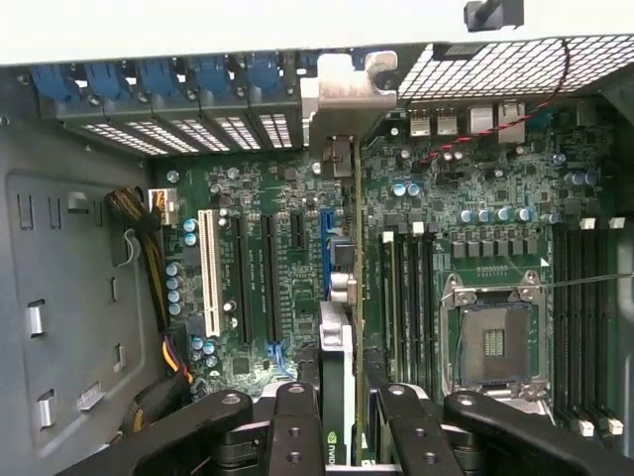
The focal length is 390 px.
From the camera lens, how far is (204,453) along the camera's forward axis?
0.09 m

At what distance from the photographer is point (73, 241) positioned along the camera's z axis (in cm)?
18.3

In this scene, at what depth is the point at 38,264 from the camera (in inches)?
6.20

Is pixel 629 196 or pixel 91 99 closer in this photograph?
pixel 91 99

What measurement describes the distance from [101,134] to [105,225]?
0.167 feet

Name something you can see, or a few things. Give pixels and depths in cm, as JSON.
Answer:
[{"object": "gpu", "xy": [337, 342], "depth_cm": 13.4}]

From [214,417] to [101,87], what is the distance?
131 millimetres

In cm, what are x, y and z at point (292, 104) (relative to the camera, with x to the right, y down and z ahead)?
(-1.0, -5.8, 16.3)

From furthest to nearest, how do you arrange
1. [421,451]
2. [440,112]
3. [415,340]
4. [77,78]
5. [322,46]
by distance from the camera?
1. [415,340]
2. [440,112]
3. [77,78]
4. [322,46]
5. [421,451]

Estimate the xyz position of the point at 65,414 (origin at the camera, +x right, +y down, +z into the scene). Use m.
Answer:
(-0.110, 0.075, 0.170)

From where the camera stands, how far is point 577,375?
0.28 m

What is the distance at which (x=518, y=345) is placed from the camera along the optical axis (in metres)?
0.28

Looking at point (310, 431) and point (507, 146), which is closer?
point (310, 431)

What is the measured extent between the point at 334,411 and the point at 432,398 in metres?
0.18

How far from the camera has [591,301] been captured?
27.6 cm

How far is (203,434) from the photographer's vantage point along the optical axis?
0.09 metres

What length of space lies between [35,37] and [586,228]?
0.30m

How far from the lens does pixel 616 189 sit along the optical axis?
0.891ft
